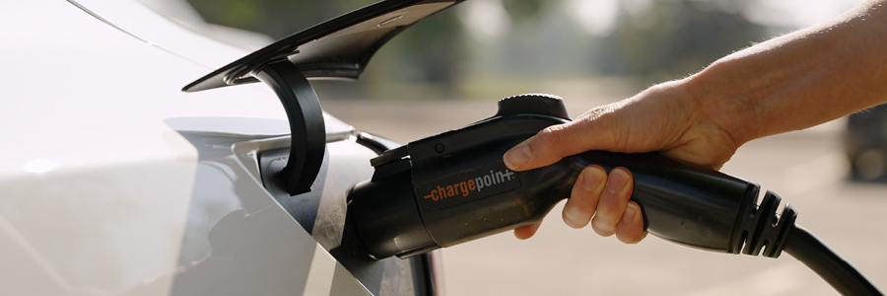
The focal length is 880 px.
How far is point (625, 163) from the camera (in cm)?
49.8
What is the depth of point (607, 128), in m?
0.525
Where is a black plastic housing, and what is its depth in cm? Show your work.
Pixel: (534, 193)
Opposite edges: (357, 185), (790, 213)
Apparent size = sqrt((790 - 357)**2 + (213 - 185)**2) = 434 px
True size ~ 23.5 cm
Distance from the camera = focal length * true size / apparent size = 880 * 23.5 / 434 = 47.6 cm
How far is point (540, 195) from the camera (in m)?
0.485
